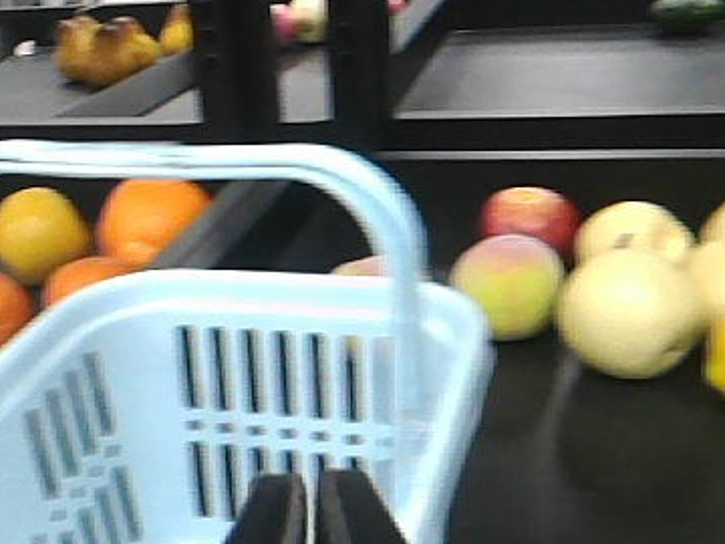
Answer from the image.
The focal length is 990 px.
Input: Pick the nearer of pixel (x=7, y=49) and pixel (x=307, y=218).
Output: Pixel (x=307, y=218)
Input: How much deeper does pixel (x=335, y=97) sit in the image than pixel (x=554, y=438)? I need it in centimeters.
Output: About 31.1 centimetres
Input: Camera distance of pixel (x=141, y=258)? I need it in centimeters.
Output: About 80.2 centimetres
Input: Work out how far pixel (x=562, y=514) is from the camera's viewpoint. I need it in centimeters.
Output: About 54.0 centimetres
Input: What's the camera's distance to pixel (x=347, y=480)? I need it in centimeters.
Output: About 11.0 centimetres
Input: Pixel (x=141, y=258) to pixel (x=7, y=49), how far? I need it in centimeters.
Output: About 118.4 centimetres
